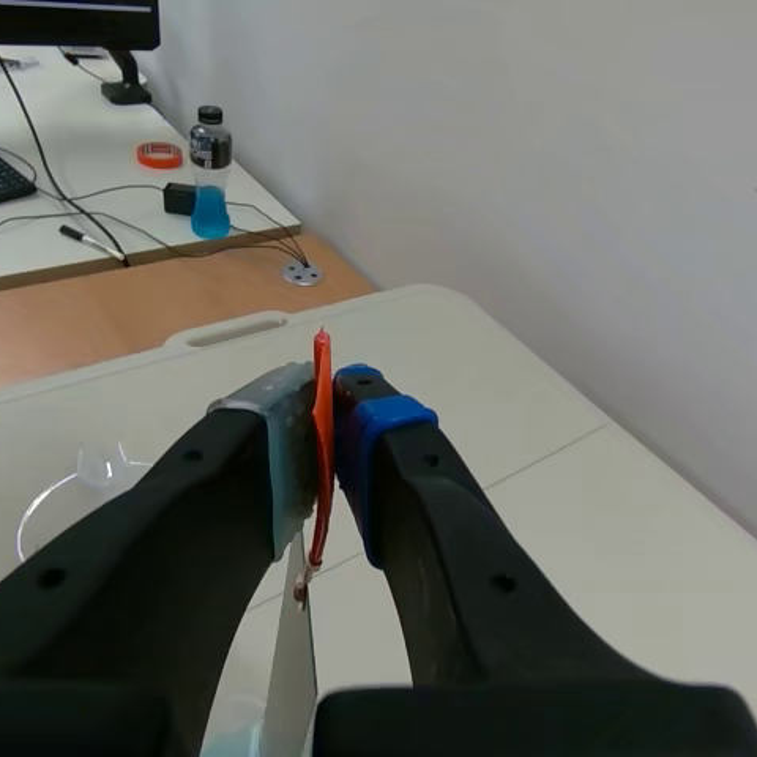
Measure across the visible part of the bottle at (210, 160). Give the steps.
Physical size ≈ 22.6 cm
Endpoints: (210, 106), (210, 238)
Apparent size = 238 − 106 = 132 px
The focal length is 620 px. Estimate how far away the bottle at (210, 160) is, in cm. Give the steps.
Depth = focal length × physical size / apparent size = 620 × 22.6 / 132 = 106.2 cm
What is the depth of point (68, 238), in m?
1.025
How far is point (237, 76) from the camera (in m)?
1.270
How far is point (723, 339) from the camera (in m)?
0.636
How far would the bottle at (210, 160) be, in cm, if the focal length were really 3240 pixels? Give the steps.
Depth = focal length × physical size / apparent size = 3240 × 22.6 / 132 = 554.7 cm
